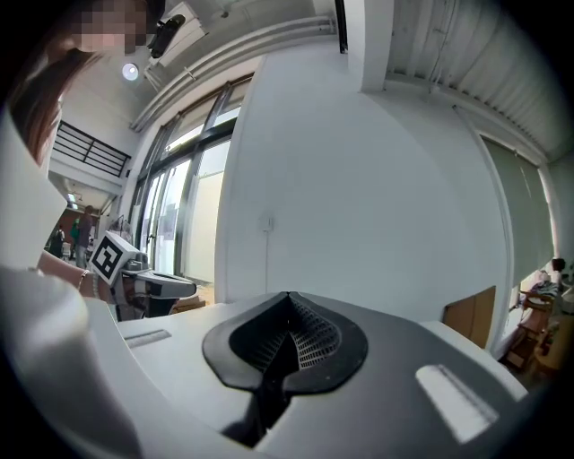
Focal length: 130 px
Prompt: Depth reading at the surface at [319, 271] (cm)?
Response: 68.1

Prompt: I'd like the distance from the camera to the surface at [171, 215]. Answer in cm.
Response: 158.2

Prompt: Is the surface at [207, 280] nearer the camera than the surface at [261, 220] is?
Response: no

